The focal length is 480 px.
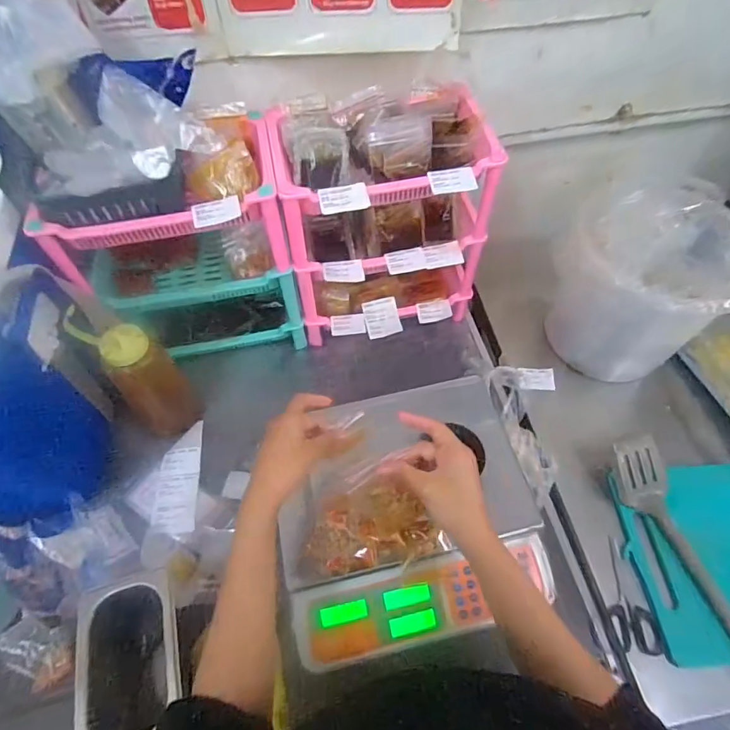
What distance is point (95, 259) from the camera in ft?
2.237

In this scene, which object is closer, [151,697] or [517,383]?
[151,697]

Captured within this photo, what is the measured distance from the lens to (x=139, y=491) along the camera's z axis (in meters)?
0.704

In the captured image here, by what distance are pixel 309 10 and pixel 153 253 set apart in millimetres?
393

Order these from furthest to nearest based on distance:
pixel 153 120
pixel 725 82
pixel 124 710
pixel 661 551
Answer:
1. pixel 725 82
2. pixel 661 551
3. pixel 153 120
4. pixel 124 710

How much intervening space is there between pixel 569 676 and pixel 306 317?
1.969 feet

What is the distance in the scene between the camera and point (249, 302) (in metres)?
0.855

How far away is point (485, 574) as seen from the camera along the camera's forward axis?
43.2 cm

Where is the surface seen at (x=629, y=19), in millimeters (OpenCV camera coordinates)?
(383, -499, 688)

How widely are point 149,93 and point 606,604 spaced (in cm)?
84.2

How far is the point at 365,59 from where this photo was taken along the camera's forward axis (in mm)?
669

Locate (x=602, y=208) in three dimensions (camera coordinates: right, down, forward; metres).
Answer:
(0.315, -0.207, 0.629)

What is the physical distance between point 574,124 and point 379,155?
1.543 feet

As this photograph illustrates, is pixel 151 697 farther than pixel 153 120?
No

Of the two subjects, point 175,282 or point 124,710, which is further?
point 175,282

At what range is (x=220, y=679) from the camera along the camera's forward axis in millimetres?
372

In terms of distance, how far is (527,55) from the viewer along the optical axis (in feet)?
2.317

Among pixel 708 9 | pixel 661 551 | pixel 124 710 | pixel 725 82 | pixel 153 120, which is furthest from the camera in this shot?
pixel 725 82

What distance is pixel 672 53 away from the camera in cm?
75.5

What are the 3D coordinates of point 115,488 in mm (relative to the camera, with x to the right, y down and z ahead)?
(-365, 181, 695)

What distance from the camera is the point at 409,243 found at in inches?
28.63

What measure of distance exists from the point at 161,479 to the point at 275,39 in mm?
631

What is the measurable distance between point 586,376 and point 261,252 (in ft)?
1.885
